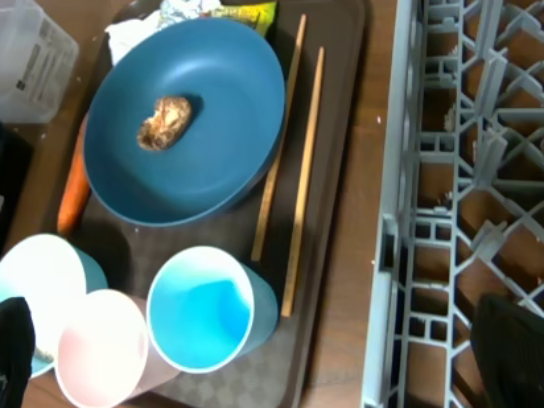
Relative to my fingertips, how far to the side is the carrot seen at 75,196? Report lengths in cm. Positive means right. -18.3
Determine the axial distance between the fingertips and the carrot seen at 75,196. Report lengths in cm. 31.1
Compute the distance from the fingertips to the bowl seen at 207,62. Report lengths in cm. 36.5
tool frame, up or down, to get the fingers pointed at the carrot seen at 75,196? down
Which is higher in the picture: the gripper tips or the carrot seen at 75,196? the carrot seen at 75,196
